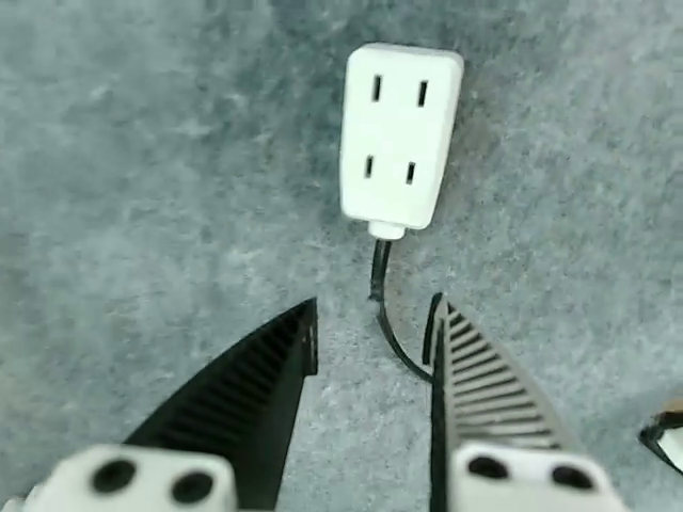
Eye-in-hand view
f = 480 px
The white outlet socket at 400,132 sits 13.3 centimeters from the camera.
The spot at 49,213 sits 16.1 centimeters from the camera.
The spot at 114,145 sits 15.0 centimeters from the camera.
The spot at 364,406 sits 20.7 centimeters from the camera.
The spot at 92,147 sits 15.0 centimeters from the camera.
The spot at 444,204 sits 16.1 centimeters from the camera.
